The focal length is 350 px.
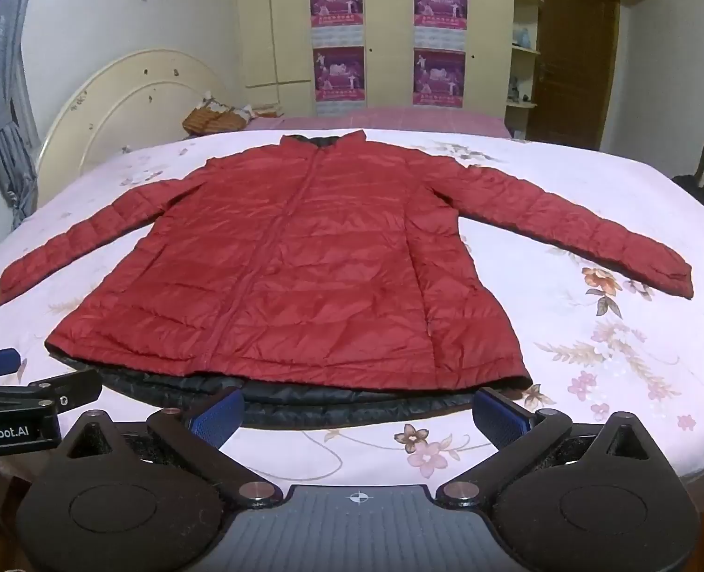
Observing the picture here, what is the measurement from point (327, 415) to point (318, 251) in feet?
0.63

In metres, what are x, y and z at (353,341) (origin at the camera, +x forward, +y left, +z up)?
(0.268, -0.001, -0.042)

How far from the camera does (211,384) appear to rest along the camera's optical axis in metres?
0.25

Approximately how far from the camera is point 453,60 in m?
1.98

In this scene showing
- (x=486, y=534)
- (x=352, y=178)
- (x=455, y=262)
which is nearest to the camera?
(x=486, y=534)

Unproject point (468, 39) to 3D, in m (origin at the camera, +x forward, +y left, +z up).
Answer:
(1.846, -0.768, 1.690)

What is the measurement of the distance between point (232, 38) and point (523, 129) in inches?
93.94

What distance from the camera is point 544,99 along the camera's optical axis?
7.488 feet

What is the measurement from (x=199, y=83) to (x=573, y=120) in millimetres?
2885

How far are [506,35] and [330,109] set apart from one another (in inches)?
55.11

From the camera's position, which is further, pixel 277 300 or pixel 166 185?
pixel 166 185

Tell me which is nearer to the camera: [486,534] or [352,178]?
[486,534]

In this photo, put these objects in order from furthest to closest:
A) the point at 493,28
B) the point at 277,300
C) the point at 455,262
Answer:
the point at 493,28 → the point at 455,262 → the point at 277,300

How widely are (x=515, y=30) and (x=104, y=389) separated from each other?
3018mm

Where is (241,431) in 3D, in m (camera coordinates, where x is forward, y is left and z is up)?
(0.227, 0.080, -0.103)

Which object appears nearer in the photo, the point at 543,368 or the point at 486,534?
the point at 486,534

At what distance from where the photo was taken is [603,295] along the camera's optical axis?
1.019ft

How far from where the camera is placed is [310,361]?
0.838 ft

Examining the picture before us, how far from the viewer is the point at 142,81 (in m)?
1.25

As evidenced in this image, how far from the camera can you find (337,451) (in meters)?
0.21

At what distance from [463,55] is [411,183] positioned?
213.5cm

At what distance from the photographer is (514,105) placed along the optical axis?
7.113ft

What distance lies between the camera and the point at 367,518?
5.0 centimetres
